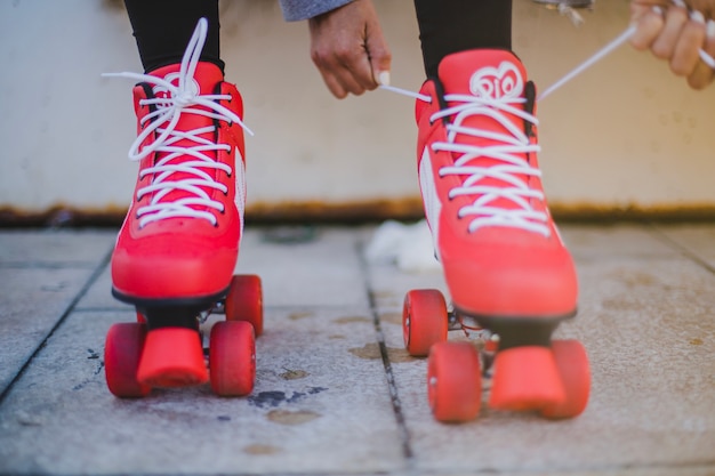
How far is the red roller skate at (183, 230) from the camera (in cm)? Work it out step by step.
Edge pixels: (200, 18), (200, 384)
Actual span ≈ 27.9 cm
Apparent span = 384 - 18 = 366 px
Focal length ≈ 1860 px
Depth = focal length * actual span / apparent span = 1860 * 27.9 / 366 = 141.8 cm
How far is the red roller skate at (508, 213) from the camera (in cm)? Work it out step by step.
Edge pixels: (457, 52), (506, 409)
Actual span ≈ 26.8 cm
Apparent span = sqrt((506 - 457)^2 + (409 - 52)^2) = 360 px
Depth = focal length * actual span / apparent span = 1860 * 26.8 / 360 = 138.5 cm
